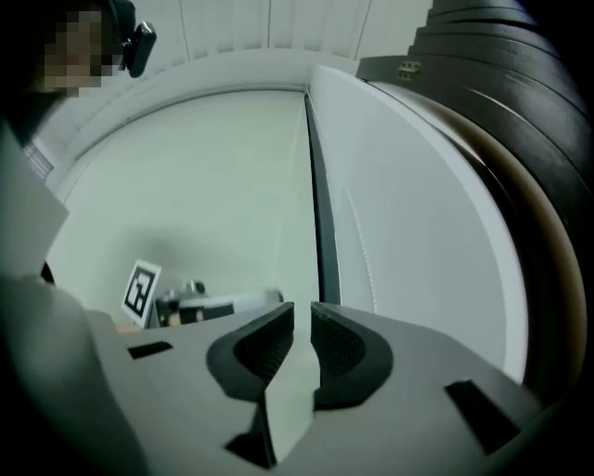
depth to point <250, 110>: 22.0 in
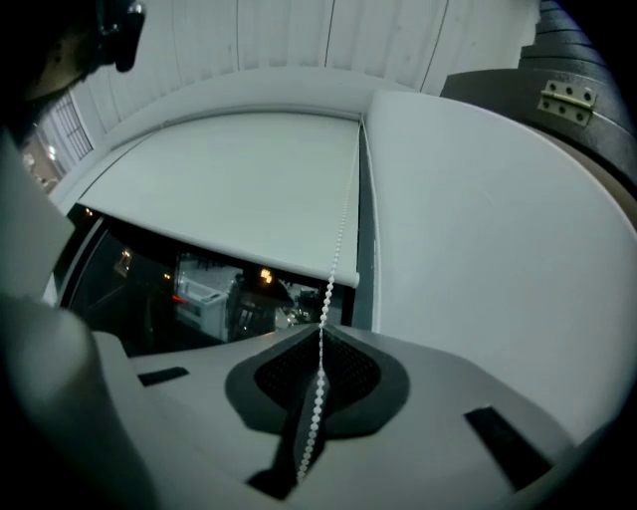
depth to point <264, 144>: 18.2 in
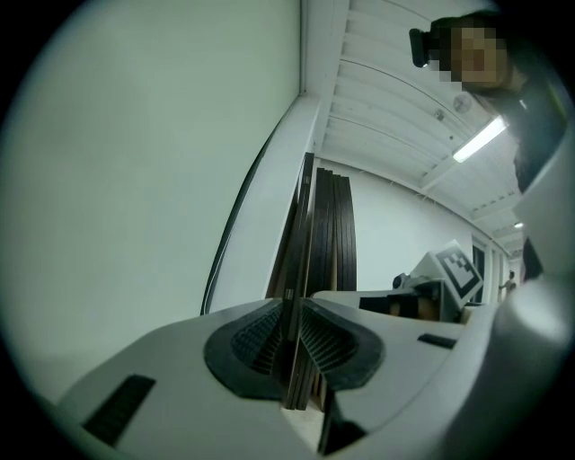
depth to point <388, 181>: 75.7 in
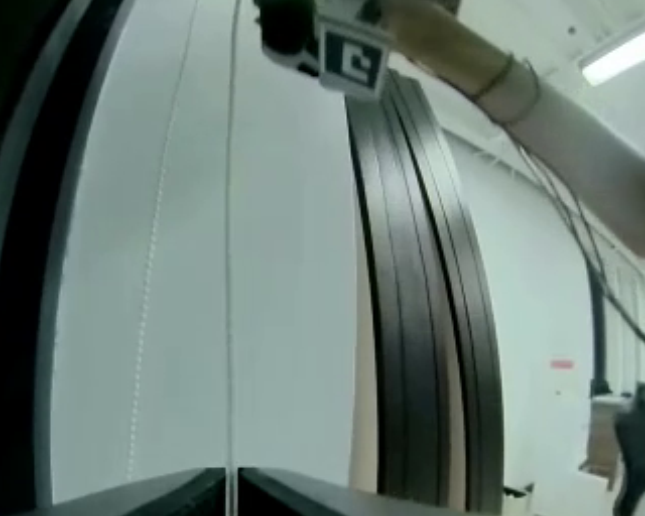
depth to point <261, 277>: 9.6 in
